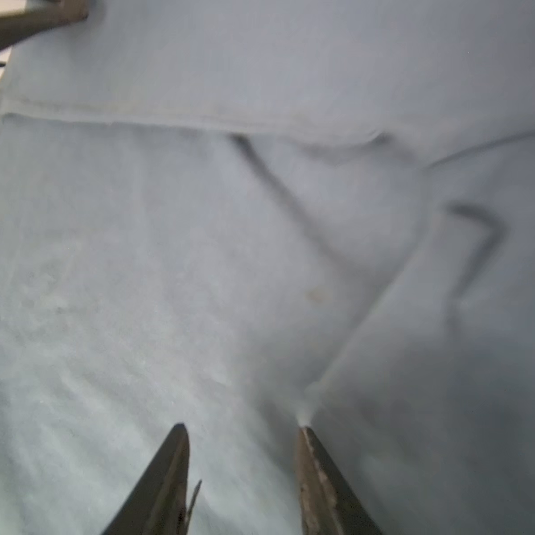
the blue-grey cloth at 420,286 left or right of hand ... right
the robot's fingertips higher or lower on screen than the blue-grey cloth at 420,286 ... lower
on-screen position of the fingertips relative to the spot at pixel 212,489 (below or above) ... above
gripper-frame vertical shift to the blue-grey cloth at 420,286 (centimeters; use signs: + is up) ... 3.8
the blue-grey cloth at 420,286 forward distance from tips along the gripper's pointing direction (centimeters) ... 2.4
